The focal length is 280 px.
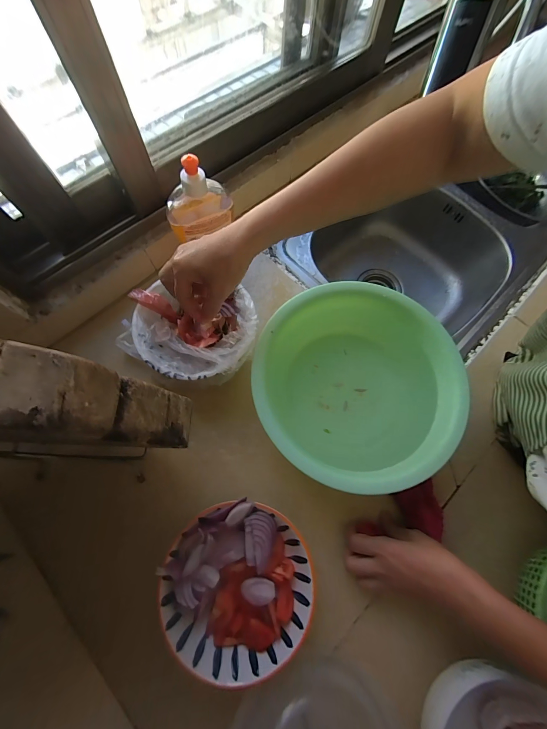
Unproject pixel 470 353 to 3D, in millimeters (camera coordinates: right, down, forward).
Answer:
(335, -19, 484)

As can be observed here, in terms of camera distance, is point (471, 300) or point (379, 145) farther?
point (471, 300)

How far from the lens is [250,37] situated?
678 millimetres

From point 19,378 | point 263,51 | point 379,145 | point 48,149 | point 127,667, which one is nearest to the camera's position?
point 19,378

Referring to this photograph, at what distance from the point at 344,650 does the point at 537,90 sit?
563 millimetres

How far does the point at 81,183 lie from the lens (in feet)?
1.314

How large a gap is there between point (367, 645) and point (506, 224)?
30.24 inches

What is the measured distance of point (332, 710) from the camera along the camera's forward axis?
30.8cm

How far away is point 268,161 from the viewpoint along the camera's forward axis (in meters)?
0.518

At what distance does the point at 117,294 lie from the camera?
474 millimetres

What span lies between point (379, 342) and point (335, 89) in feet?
1.655

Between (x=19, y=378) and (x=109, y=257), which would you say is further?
(x=109, y=257)

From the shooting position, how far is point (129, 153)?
37.7cm

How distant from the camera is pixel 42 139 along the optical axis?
590 millimetres

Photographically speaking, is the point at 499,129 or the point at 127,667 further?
the point at 127,667

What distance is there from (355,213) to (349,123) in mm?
427

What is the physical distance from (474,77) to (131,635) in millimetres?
695

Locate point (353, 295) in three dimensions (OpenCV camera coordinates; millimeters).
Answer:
(115, -99, 406)

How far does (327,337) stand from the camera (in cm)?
44.6

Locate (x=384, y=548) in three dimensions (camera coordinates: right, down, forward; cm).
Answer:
(13.1, 21.7, 33.5)

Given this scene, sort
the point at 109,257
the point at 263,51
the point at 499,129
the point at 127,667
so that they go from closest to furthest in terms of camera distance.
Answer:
the point at 499,129 < the point at 127,667 < the point at 109,257 < the point at 263,51

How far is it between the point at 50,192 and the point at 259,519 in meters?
0.498

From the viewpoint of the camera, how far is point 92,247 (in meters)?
0.433
